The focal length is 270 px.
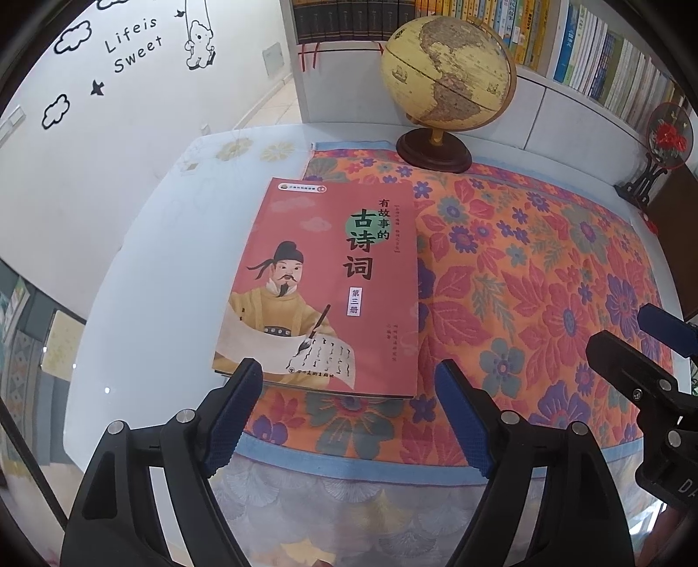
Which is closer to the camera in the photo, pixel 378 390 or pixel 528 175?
pixel 378 390

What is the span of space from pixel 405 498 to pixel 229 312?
9.40 inches

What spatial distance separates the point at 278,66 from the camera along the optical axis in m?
2.19

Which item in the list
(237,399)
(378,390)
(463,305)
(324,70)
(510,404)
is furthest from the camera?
(324,70)

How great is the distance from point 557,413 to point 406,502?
19.2 cm

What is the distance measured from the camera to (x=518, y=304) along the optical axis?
27.2 centimetres

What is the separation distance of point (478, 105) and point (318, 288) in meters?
0.31

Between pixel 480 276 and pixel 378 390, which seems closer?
pixel 378 390

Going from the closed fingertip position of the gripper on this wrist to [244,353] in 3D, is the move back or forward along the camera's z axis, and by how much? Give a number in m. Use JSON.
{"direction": "forward", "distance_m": 0.076}

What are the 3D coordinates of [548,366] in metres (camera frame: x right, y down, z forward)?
(0.231, 0.087, 0.235)

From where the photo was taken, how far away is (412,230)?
254mm

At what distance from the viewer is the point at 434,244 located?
12.39 inches

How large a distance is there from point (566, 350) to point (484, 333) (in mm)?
123

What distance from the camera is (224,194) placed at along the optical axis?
1.337ft

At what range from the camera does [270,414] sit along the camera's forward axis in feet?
0.78

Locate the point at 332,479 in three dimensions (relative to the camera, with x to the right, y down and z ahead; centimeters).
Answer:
(-1.4, 17.6, 20.5)

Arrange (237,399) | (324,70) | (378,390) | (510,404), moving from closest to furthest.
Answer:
(237,399) < (378,390) < (510,404) < (324,70)

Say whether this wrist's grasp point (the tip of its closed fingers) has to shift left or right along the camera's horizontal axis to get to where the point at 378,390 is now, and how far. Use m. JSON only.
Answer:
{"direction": "right", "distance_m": 0.024}

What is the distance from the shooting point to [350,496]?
19.7 centimetres

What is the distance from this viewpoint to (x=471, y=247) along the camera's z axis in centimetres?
31.1

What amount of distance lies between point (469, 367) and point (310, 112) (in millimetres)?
552

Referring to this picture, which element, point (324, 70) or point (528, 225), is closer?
point (528, 225)

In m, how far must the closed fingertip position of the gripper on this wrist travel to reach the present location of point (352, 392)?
0.07

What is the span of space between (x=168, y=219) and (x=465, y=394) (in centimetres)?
50.8

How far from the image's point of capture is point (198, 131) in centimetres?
141.3

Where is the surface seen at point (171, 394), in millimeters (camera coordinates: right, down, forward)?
(-209, 125, 254)

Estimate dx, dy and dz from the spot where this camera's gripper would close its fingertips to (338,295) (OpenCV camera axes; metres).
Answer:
(-0.007, -0.030, 0.098)
